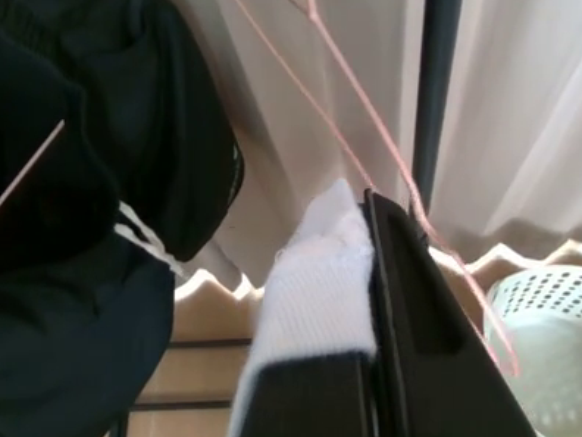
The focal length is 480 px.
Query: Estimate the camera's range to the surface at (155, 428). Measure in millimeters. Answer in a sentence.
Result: The surface at (155, 428) appears at a camera distance of 1300mm.
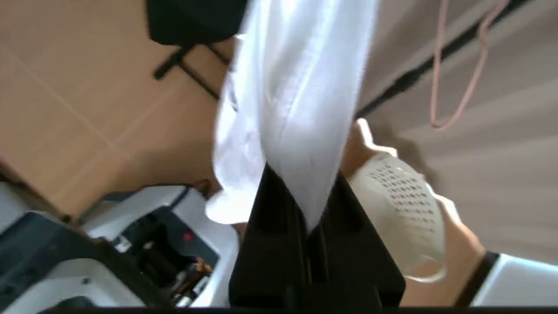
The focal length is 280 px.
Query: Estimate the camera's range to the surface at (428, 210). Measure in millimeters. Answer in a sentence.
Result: The surface at (428, 210) appears at a camera distance of 1120mm.
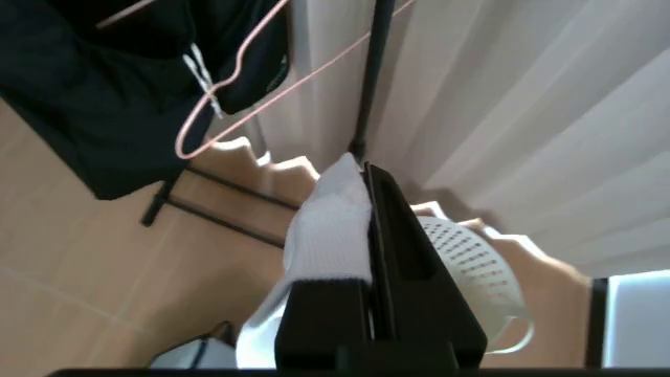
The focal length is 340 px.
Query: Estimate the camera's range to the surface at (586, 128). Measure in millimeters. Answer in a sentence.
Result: The surface at (586, 128) appears at a camera distance of 719mm.
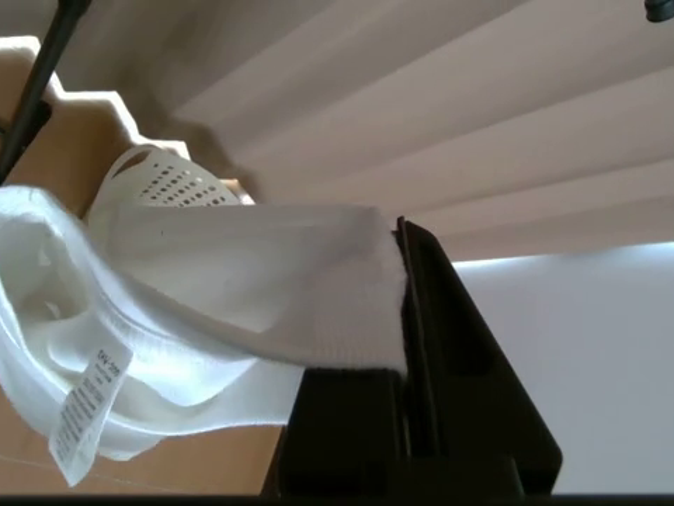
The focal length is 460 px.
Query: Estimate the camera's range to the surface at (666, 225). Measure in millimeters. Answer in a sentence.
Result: The surface at (666, 225) appears at a camera distance of 877mm.
